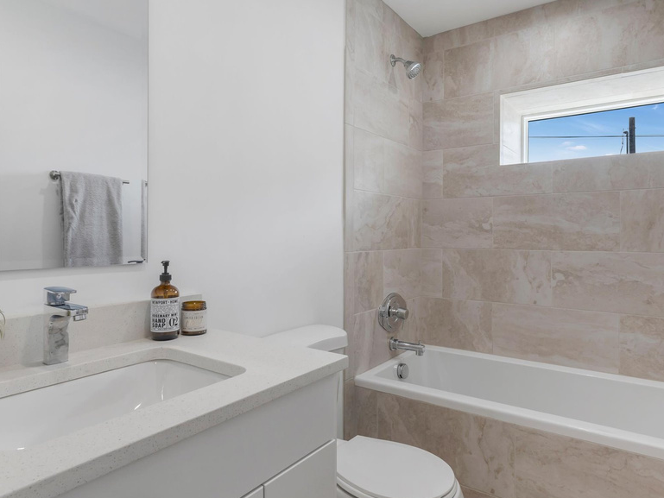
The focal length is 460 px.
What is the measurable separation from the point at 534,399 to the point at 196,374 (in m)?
2.07

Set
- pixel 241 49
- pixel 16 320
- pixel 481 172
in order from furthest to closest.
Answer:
pixel 481 172, pixel 241 49, pixel 16 320

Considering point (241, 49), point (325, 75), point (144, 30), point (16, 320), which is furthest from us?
point (325, 75)

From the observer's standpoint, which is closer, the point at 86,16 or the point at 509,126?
the point at 86,16

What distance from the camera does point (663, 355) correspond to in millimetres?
2306

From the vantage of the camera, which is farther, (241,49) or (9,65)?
(241,49)

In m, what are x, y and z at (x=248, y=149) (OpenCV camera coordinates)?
(-0.31, -0.37, 1.69)

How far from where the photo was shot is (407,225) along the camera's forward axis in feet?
9.25

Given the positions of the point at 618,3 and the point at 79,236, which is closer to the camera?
the point at 79,236

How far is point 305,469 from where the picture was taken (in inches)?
40.7

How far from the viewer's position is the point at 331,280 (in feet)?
7.09

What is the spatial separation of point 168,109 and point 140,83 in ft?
0.37

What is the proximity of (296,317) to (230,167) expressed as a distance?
27.5 inches

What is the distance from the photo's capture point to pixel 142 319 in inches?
51.5

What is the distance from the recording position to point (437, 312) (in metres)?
2.96

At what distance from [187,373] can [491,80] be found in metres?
2.44

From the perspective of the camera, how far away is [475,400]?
6.72 feet

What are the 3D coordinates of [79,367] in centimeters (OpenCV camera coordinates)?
(-57, 27, 106)

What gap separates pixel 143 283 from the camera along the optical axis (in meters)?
1.35

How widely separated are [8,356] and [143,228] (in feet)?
1.51

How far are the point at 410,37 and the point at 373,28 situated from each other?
0.48 m

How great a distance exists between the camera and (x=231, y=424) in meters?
0.86

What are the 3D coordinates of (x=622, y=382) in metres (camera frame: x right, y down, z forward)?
(1.44, 0.66, 2.33)
